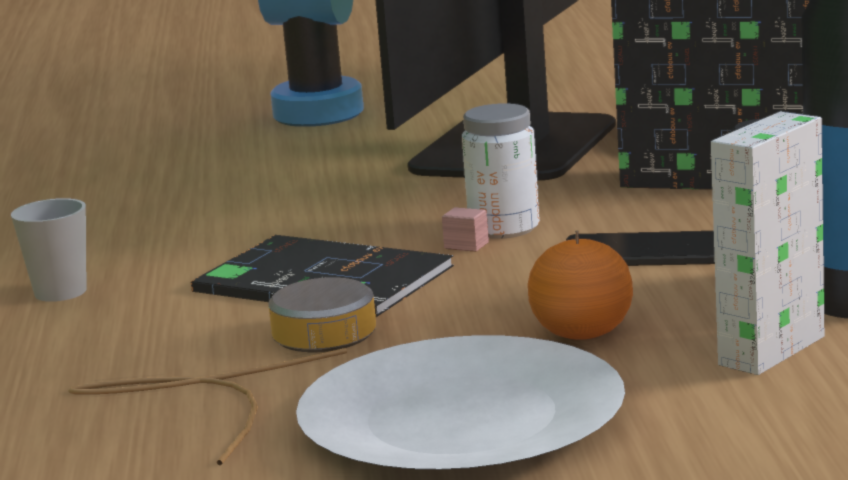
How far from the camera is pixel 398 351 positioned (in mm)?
1472

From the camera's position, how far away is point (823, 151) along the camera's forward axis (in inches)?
58.04

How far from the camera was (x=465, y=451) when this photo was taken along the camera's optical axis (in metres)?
1.321

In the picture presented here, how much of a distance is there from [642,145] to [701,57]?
10.6cm

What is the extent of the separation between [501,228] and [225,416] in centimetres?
41.6

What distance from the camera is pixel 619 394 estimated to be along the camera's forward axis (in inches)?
53.51

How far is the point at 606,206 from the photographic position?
182.1 cm

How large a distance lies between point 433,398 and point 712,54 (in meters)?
0.550

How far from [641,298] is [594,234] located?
0.150 meters

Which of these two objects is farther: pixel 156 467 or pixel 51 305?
pixel 51 305

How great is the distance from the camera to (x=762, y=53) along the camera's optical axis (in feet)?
5.850

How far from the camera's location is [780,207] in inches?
55.01

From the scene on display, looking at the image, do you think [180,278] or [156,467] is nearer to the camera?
[156,467]

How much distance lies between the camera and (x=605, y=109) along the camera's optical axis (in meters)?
2.151

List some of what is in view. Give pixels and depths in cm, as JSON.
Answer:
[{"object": "can", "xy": [322, 314], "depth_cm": 151.4}, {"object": "phone", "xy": [659, 247], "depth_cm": 167.4}]

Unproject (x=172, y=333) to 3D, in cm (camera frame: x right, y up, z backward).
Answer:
(-20.8, -7.7, -159.2)

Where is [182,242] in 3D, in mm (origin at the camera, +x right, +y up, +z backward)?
(-228, -2, -1819)

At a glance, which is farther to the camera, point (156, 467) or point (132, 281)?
point (132, 281)
